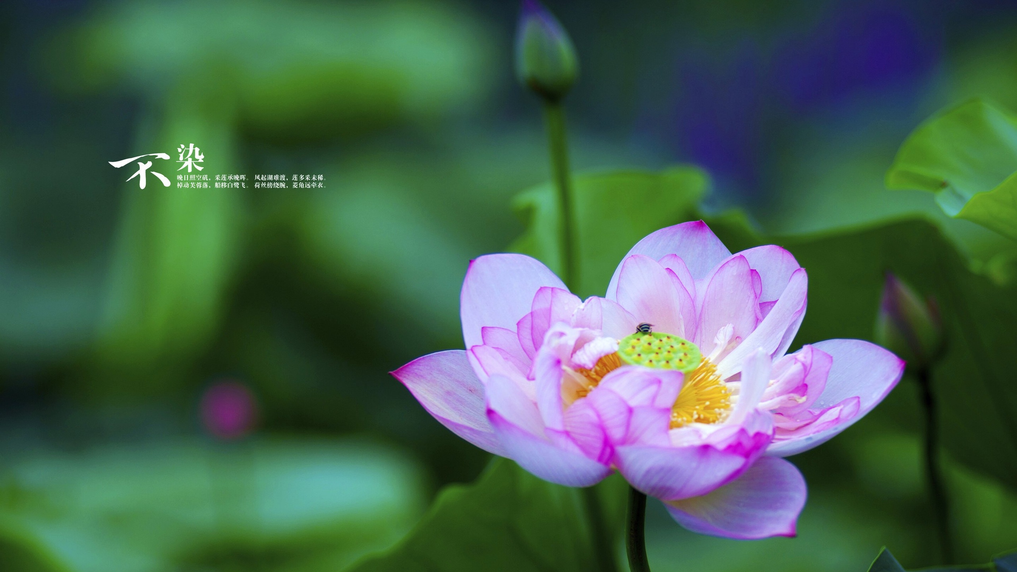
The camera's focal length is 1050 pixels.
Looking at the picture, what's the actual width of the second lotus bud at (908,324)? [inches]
1.2 in
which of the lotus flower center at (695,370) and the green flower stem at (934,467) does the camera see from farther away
the green flower stem
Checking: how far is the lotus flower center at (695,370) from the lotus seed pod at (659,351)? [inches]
0.8 in
